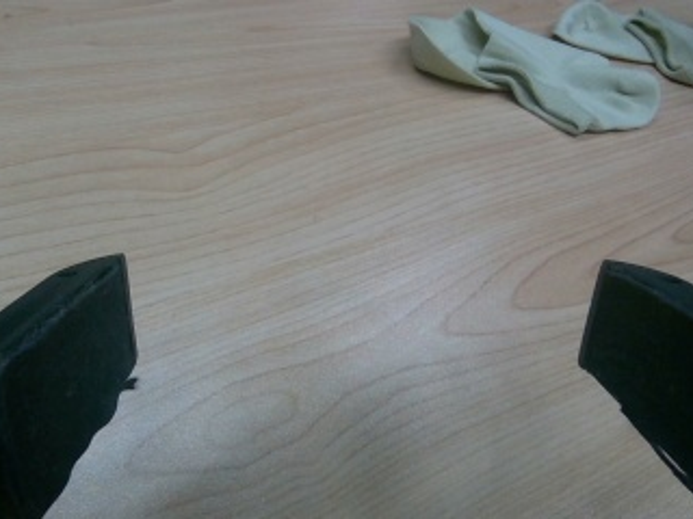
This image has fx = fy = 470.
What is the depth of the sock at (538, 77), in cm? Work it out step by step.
Physical span ≈ 13.7 cm
Endpoints: (413, 30), (650, 119)
Span in pixels = √((650 - 413)² + (119 - 30)²) = 253 px
Depth = focal length × physical span / span in pixels = 470 × 13.7 / 253 = 25.5 cm
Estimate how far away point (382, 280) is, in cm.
16.2
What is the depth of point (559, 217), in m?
0.194
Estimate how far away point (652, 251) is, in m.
0.185
